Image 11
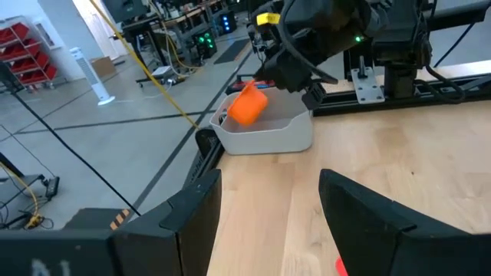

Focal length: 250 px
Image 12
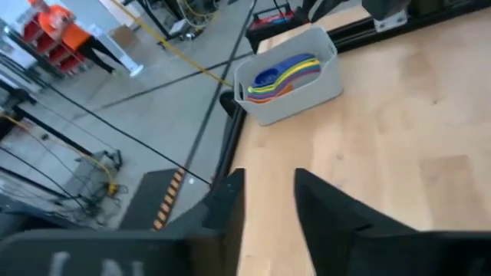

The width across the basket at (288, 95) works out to 189 millimeters.
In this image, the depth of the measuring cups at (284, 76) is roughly 458 millimeters.
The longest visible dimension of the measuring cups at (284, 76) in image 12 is 150 millimeters.
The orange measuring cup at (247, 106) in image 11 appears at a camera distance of 495 millimeters.
